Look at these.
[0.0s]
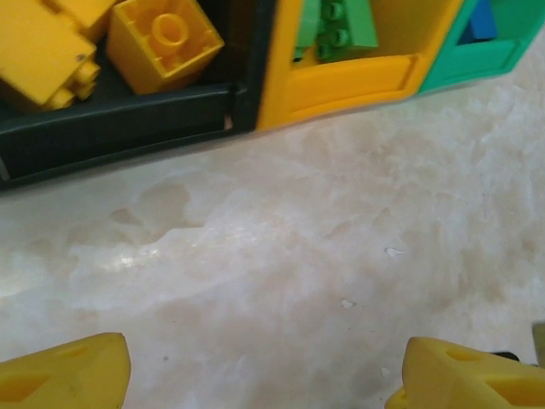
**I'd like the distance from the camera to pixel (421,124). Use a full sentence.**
Seen from the camera, pixel (421,124) lies at a depth of 29.0 centimeters.

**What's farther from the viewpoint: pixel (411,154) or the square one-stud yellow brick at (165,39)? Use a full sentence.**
Between pixel (411,154) and the square one-stud yellow brick at (165,39), the one lying at greater depth is pixel (411,154).

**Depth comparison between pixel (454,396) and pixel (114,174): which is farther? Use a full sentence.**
Given pixel (454,396) and pixel (114,174), the farther one from the lens is pixel (114,174).

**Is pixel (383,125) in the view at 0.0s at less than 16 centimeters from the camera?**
No.

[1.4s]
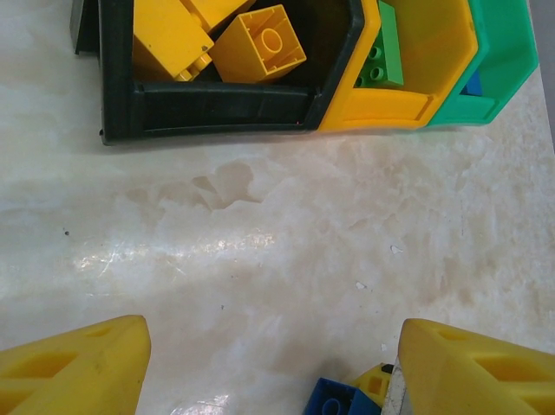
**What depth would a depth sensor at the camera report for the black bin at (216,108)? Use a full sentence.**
The black bin at (216,108) sits 16.2 centimeters from the camera.

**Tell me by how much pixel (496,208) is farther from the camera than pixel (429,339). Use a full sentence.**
Measured from the camera, pixel (496,208) sits behind pixel (429,339) by 32.5 centimeters.

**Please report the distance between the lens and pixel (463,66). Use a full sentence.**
Pixel (463,66) lies at roughly 24.2 centimeters from the camera.

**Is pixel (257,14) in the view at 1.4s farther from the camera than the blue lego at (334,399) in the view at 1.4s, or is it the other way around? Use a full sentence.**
Comparing how far pixel (257,14) in the view at 1.4s and the blue lego at (334,399) in the view at 1.4s are from the camera, the farther is the blue lego at (334,399) in the view at 1.4s.

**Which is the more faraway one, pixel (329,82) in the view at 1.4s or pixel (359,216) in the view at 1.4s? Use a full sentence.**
Comparing pixel (359,216) in the view at 1.4s and pixel (329,82) in the view at 1.4s, the more distant object is pixel (359,216) in the view at 1.4s.

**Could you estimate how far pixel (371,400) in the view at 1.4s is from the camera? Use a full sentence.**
Pixel (371,400) in the view at 1.4s appears at a camera distance of 20.2 centimeters.

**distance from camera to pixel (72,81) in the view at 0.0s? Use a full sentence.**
Measured from the camera, pixel (72,81) in the view at 0.0s is 14.8 centimeters away.

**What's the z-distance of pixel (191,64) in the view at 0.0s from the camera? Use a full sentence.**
The camera sees pixel (191,64) in the view at 0.0s at a depth of 15.7 centimeters.

